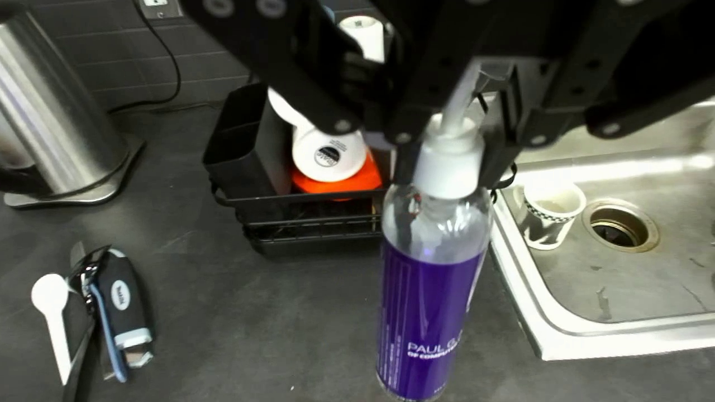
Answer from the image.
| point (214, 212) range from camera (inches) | 20.1 |
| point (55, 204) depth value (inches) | 21.5 |
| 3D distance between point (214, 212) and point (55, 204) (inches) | 8.9 |
